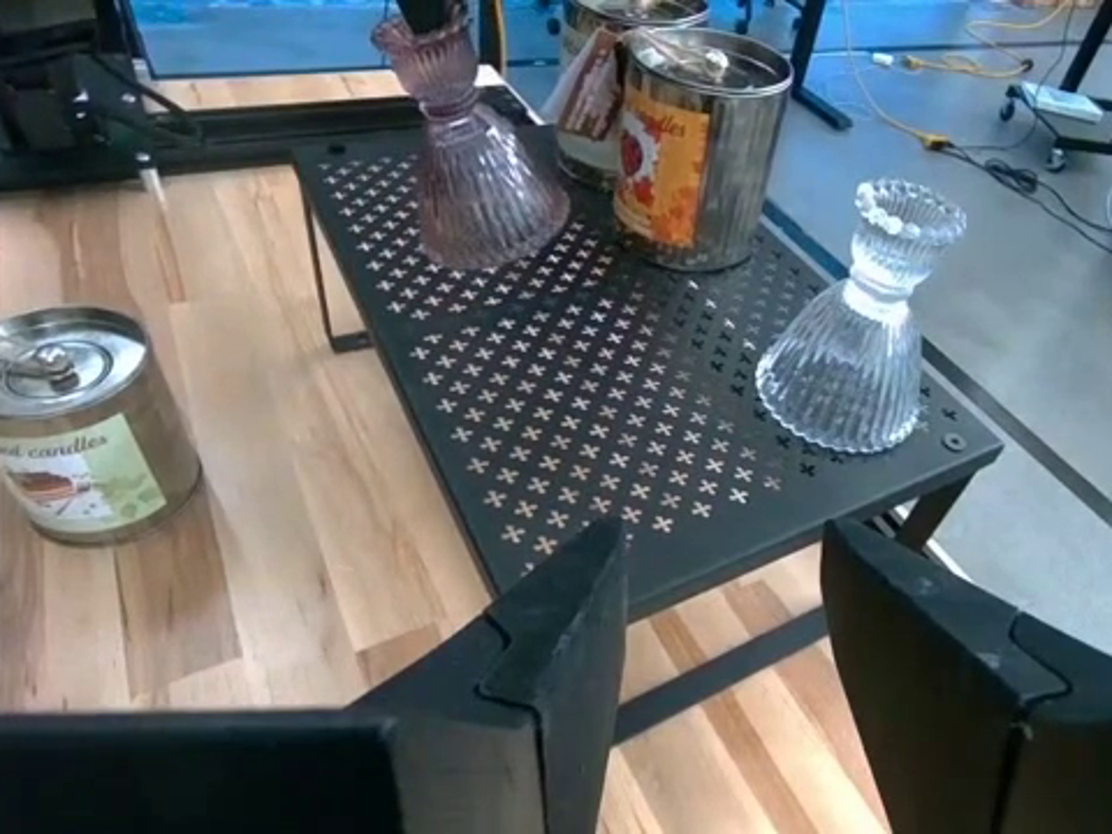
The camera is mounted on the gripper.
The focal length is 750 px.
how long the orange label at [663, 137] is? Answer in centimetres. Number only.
6.0

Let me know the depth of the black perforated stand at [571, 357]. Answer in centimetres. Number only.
30.9

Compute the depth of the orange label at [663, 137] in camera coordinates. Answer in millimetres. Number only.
325

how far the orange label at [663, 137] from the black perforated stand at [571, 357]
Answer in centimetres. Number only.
10.5

